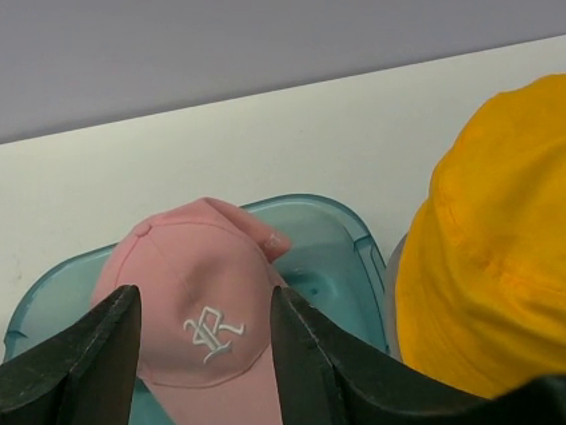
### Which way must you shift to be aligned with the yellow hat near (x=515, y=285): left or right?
To reach the yellow hat near (x=515, y=285), the hand has to go right.

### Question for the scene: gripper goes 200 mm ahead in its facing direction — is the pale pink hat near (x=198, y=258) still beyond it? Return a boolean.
False

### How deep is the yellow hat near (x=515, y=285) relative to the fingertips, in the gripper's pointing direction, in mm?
Looking down the gripper's axis, the fingertips are behind the yellow hat near (x=515, y=285) by 48 mm.

